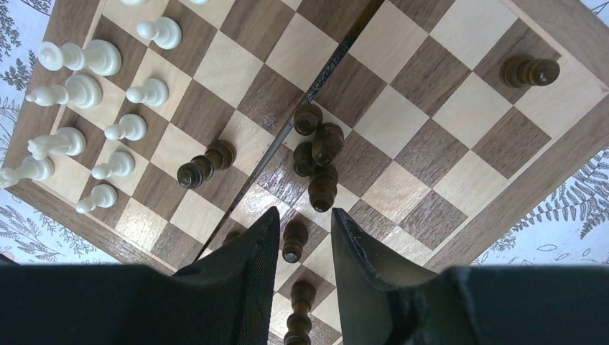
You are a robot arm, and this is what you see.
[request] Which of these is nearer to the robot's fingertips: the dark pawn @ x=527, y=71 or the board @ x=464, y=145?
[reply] The board
